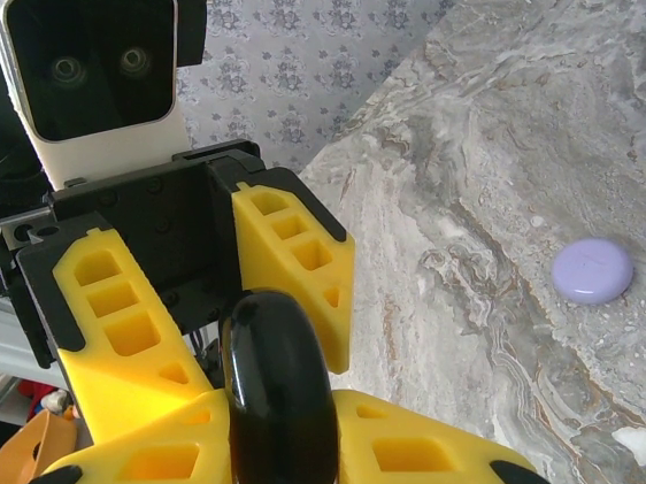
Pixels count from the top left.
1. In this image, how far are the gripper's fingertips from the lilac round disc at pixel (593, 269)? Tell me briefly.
Close to 31.3cm.
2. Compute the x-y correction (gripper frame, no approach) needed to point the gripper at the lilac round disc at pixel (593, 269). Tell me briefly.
Move the gripper 22.2cm right and 7.8cm down.
